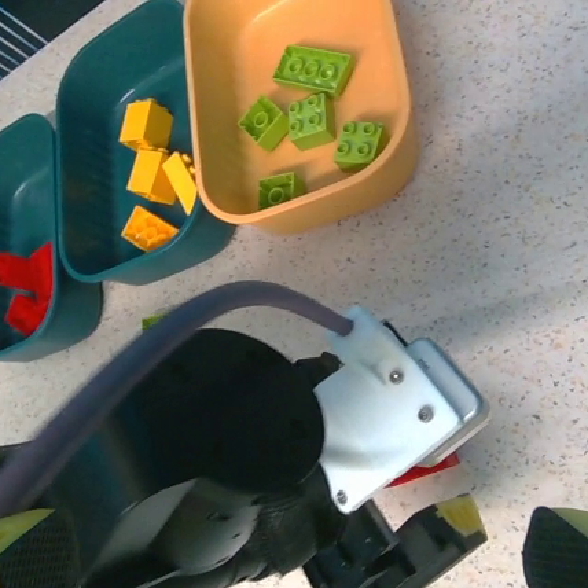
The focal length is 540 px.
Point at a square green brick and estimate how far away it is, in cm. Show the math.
Position in the image: (279, 188)
Endpoints: (259, 195), (302, 181)
Apparent span = sqrt((302 - 259)^2 + (195 - 181)^2) = 45 px
True span ≈ 3.7 cm
Distance = focal length * true span / apparent span = 540 * 3.7 / 45 = 44.4 cm
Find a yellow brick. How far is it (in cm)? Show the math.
Position in the image: (147, 122)
Endpoints: (142, 148), (152, 99)
Apparent span = sqrt((152 - 142)^2 + (148 - 99)^2) = 50 px
True span ≈ 4.5 cm
Distance = focal length * true span / apparent span = 540 * 4.5 / 50 = 48.6 cm
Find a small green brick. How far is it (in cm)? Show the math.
Position in the image: (264, 122)
Endpoints: (249, 109), (283, 138)
Apparent span = sqrt((283 - 249)^2 + (138 - 109)^2) = 45 px
True span ≈ 3.8 cm
Distance = focal length * true span / apparent span = 540 * 3.8 / 45 = 45.6 cm
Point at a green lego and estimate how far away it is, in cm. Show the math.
Position in the image: (312, 69)
Endpoints: (309, 89), (318, 49)
Apparent span = sqrt((318 - 309)^2 + (89 - 49)^2) = 41 px
True span ≈ 3.3 cm
Distance = focal length * true span / apparent span = 540 * 3.3 / 41 = 43.5 cm
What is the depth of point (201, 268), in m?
0.47
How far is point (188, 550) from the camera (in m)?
0.16
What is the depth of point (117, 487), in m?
0.13
